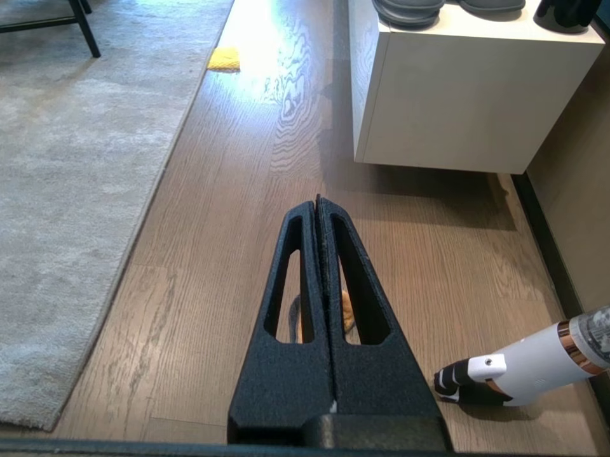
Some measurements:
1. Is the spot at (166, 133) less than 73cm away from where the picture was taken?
No.
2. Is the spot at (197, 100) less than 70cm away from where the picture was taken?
No.
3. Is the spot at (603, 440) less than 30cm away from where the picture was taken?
No.
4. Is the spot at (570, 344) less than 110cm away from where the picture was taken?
Yes.
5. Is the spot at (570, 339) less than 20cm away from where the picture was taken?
No.
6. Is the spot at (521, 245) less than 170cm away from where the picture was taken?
Yes.
